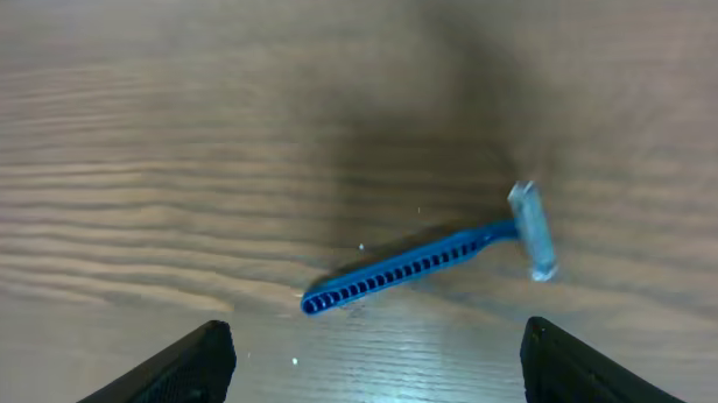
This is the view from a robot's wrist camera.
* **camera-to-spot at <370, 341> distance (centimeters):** 17.9
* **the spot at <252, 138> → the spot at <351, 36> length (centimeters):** 7.6
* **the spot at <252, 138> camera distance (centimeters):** 20.7
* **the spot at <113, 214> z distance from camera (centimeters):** 22.0
